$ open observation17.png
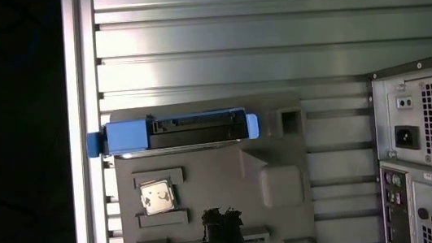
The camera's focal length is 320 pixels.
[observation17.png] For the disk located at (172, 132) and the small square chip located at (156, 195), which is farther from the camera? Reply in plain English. The small square chip is the more distant one.
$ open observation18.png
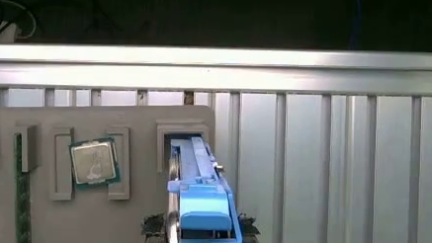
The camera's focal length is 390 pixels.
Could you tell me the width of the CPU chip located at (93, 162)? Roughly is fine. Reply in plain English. Somewhere near 0.04 m.
